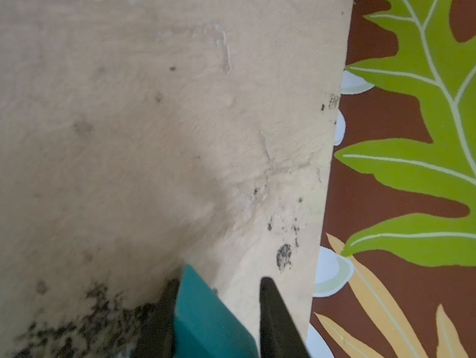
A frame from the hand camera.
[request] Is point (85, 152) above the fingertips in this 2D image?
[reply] Yes.
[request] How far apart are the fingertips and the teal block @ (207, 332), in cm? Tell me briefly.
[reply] Roughly 1.9 cm.
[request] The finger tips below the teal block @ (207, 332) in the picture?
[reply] No.
